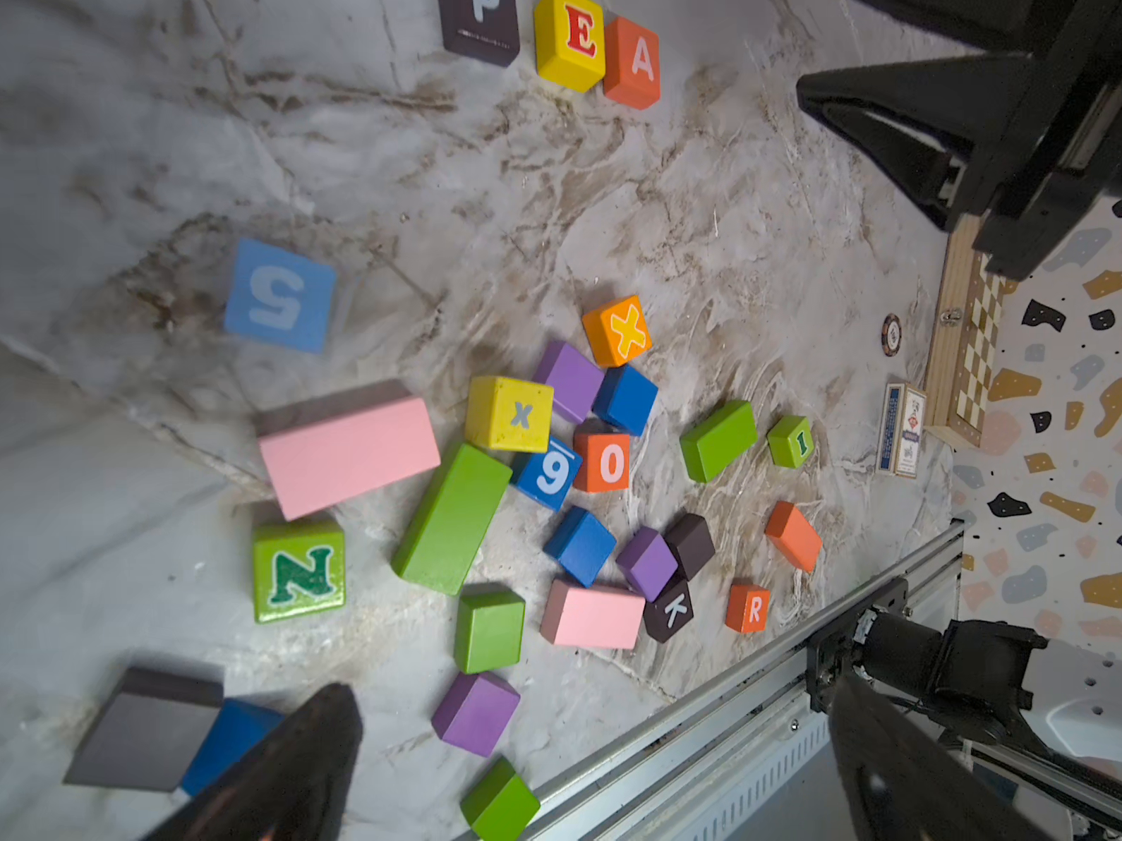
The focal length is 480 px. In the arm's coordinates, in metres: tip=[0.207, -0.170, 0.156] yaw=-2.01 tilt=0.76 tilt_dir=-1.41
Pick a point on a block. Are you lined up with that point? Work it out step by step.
Block: pixel (434, 557)
Going straight down, the gripper lands at: (388, 532)
Offset right in the picture ≈ 0.015 m
Offset up in the picture ≈ -0.010 m
Picture right, in the arm's axes = (cos(yaw), sin(yaw)) = (cos(-2.01), sin(-2.01)) = (-0.425, -0.905)
Picture up, in the arm's axes = (-sin(yaw), cos(yaw)) = (0.905, -0.425)
Move = offset right × picture right + offset up × picture up = 0.015 × (-0.425, -0.905) + (-0.010) × (0.905, -0.425) = (-0.015, -0.009) m
Target = tip + move = (0.207, -0.170) + (-0.015, -0.009) = (0.192, -0.179) m
Length of the move = √((-0.015)² + (-0.009)²) = 0.017 m
Lined up (within 0.02 m)? 0.017 < 0.02, so yes
